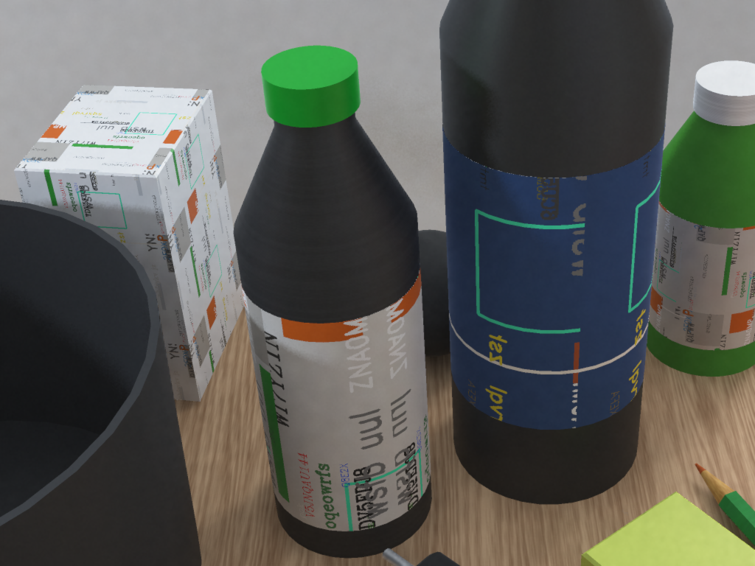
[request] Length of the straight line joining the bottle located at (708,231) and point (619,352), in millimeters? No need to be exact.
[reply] Measured in 3D, the distance from the bottle located at (708,231) to point (619,352) is 80 mm.
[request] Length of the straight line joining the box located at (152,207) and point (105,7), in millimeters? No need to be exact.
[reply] Measured in 3D, the distance from the box located at (152,207) to point (105,7) is 309 mm.
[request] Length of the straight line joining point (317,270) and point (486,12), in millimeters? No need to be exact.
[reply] Measured in 3D, the distance from point (317,270) to point (486,12) is 96 mm.
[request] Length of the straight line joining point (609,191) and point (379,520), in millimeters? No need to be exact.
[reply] Measured in 3D, the distance from point (609,191) to point (379,520) is 151 mm.
